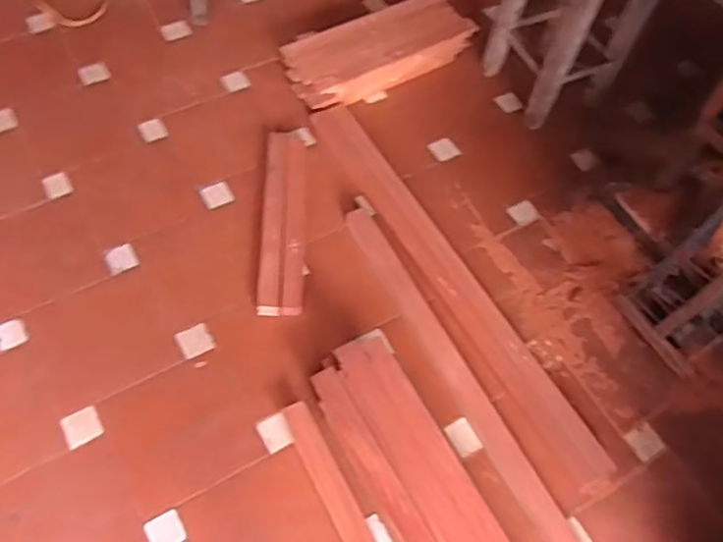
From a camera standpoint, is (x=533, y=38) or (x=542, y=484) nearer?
(x=542, y=484)

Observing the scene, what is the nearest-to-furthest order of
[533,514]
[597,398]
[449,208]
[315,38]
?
[533,514] < [597,398] < [449,208] < [315,38]

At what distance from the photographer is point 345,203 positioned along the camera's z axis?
180.0 cm

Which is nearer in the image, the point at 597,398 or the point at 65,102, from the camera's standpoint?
the point at 597,398

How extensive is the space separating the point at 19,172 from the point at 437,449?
135.2 centimetres

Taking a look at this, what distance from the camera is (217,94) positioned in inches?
78.84

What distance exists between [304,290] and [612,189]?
90.0cm

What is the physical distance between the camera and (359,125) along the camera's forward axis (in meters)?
1.955

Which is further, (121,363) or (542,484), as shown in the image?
(121,363)

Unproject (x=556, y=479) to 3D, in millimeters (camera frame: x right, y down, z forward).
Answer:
(435, 465, 1449)

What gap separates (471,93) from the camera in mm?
2053

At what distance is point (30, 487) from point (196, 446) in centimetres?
34.1

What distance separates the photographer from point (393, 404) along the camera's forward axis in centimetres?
137.5

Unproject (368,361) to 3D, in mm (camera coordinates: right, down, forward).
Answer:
(16, 195, 1397)

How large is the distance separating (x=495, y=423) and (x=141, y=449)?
2.622ft

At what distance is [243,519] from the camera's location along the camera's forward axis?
1.390m

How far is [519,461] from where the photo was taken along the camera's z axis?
4.864 feet

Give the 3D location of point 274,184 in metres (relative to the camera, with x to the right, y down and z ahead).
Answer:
(-0.241, -0.241, 1.800)

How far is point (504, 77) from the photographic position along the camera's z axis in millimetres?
2058

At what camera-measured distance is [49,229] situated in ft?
5.434

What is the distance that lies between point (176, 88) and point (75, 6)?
20.42 inches

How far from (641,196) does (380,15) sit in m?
0.992

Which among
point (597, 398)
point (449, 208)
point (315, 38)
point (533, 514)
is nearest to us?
point (533, 514)
